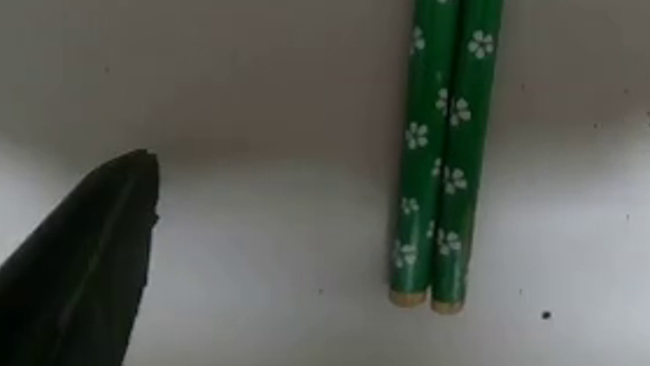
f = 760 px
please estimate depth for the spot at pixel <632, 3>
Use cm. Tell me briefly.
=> 12.6 cm.
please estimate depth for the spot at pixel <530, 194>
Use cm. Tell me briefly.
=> 14.0 cm.
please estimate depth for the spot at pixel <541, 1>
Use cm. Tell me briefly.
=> 12.7 cm.
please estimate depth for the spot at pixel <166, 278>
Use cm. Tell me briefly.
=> 14.8 cm.
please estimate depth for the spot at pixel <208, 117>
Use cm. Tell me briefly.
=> 13.3 cm.
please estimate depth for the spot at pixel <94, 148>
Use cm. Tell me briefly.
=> 13.4 cm.
